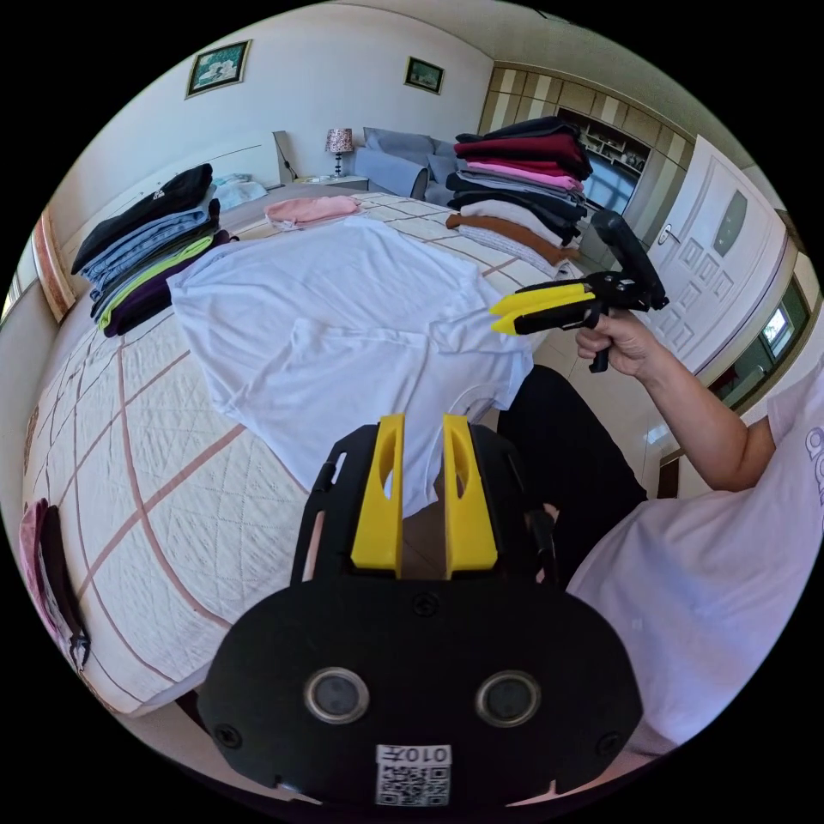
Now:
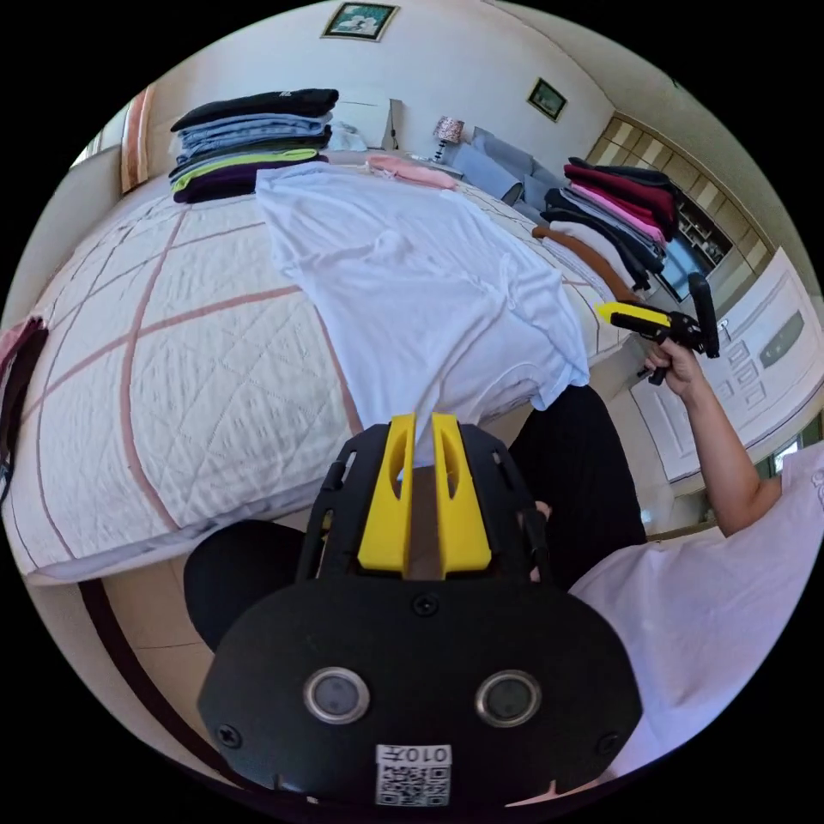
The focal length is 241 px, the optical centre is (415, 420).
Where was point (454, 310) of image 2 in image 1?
[380, 383]
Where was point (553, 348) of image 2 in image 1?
[493, 356]
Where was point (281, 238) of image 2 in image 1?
[210, 372]
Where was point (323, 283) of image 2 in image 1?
[260, 417]
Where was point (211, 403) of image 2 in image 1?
[228, 549]
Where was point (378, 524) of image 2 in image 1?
moved
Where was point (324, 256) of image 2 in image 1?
[252, 383]
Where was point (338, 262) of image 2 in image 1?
[266, 381]
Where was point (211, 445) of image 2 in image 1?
[243, 576]
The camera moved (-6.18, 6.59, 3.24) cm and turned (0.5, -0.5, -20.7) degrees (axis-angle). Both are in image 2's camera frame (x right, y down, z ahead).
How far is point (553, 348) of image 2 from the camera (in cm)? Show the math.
Match in image 1: (493, 356)
Lens distortion: too large to triangulate
Estimated depth ≈ 32.6 cm
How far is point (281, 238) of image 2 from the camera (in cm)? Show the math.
Match in image 1: (210, 372)
Lens distortion: too large to triangulate
Estimated depth ≈ 21.9 cm
